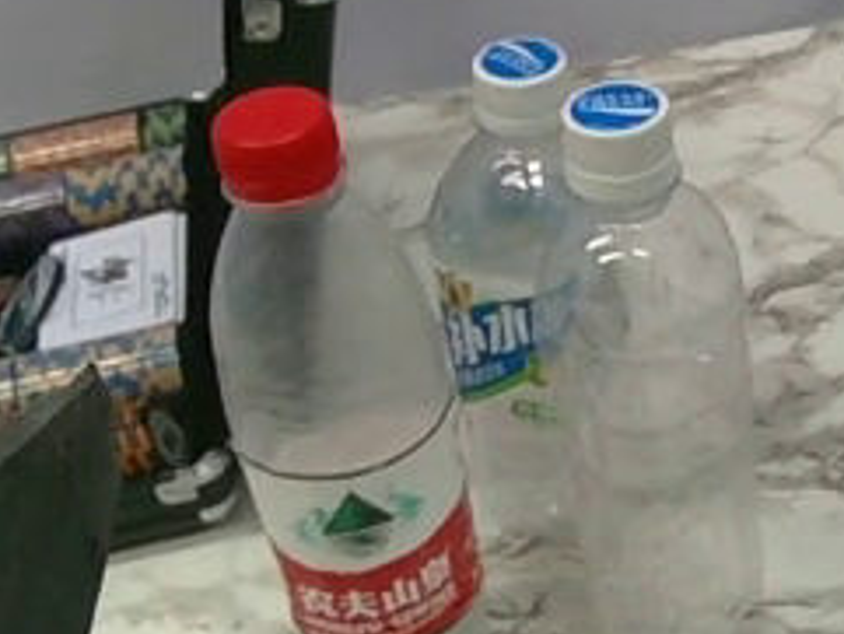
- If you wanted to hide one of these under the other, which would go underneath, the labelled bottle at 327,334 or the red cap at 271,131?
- the red cap
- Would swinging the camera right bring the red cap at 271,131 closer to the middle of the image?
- no
